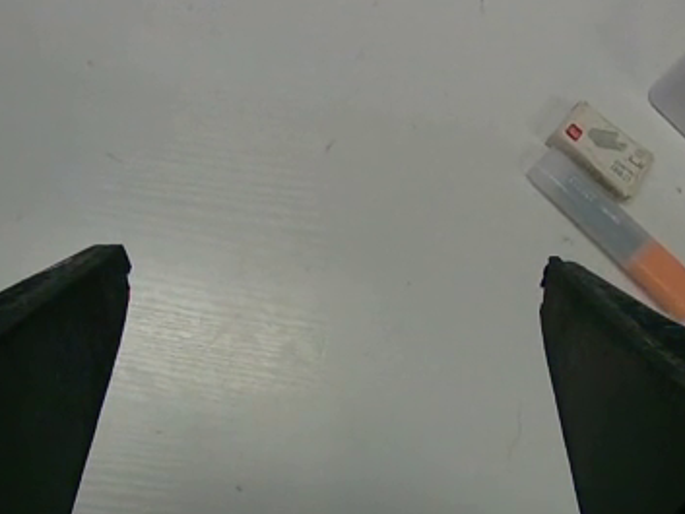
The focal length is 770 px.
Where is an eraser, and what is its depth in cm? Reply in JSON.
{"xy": [604, 150], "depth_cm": 42.6}
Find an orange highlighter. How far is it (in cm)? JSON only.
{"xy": [557, 177], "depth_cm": 42.3}
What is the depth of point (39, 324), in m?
0.11
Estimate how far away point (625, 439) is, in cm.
10.1
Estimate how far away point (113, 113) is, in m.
0.41
